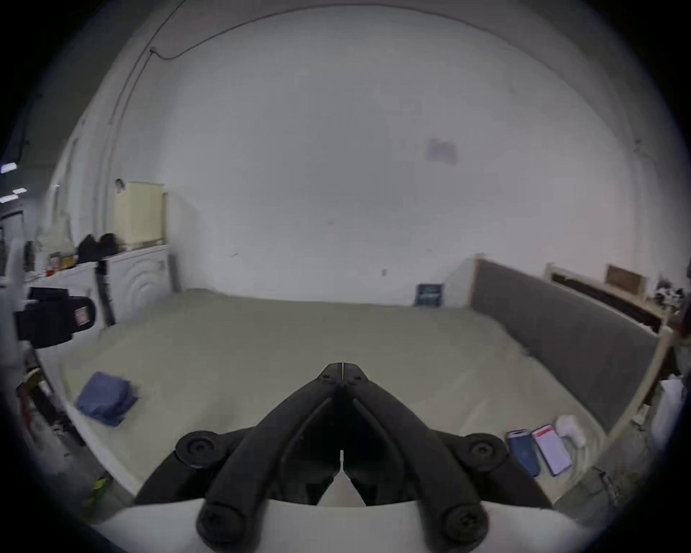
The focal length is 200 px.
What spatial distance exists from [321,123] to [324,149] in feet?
0.63

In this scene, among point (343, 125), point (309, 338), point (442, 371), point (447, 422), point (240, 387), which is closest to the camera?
point (447, 422)

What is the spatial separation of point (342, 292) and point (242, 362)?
2.547 feet

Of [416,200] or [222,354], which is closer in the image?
[222,354]

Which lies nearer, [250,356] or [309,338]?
[250,356]

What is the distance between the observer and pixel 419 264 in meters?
1.21

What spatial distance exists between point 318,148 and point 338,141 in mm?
131

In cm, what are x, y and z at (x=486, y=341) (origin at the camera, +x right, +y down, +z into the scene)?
(57.8, 26.7, 68.8)

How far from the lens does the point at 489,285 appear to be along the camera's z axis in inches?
37.46

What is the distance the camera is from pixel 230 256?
1.26 meters

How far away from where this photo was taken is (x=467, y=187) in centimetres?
107.1

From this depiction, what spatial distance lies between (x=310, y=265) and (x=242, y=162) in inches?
33.37

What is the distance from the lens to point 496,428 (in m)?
0.32

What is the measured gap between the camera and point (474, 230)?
3.699ft

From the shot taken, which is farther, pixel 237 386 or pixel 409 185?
pixel 409 185

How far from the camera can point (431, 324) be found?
928 mm

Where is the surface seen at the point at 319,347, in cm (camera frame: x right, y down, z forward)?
(-9.8, 26.1, 72.2)

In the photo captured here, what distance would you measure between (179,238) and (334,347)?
1495 mm

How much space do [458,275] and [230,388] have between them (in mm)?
1333

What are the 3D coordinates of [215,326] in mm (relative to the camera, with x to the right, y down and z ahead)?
(-592, 225, 791)

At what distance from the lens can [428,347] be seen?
0.72 metres

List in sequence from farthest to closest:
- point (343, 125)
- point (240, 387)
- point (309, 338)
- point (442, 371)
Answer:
point (343, 125), point (309, 338), point (442, 371), point (240, 387)

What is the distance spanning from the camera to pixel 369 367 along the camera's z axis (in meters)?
0.62
